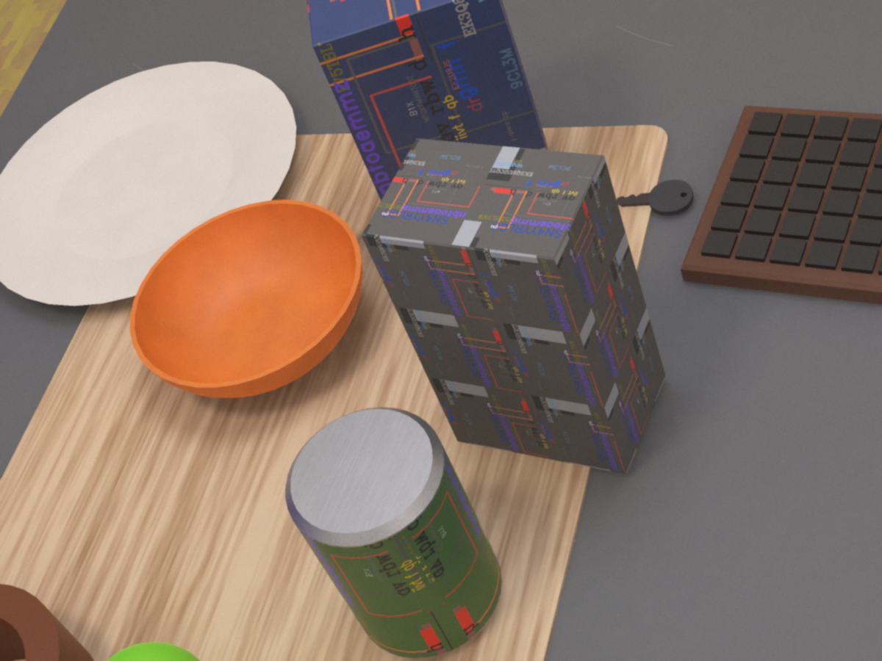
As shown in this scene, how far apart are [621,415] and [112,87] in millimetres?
516

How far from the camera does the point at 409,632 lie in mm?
696

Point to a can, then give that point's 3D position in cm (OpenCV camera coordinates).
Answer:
[395,531], at (-2.0, 8.6, 64.0)

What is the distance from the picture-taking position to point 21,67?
249.9 centimetres

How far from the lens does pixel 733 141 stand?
0.87m

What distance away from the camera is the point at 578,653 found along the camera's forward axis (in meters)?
0.70

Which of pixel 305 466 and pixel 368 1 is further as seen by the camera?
pixel 368 1

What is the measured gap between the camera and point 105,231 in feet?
3.25

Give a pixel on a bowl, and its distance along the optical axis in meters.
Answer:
[248,299], 0.908 meters

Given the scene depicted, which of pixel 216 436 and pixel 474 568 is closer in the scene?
pixel 474 568

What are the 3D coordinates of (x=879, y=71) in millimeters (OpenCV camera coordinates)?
(260, -154, 892)

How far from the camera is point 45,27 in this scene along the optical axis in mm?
2557

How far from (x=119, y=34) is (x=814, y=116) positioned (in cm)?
55.3

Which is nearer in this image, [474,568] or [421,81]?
[474,568]

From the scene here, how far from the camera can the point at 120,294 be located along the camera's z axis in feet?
3.05

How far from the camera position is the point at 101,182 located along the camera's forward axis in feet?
3.36

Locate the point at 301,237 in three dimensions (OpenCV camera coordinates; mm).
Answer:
(-84, -56, 903)

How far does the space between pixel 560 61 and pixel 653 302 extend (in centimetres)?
22.6

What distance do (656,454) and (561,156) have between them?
0.17 meters
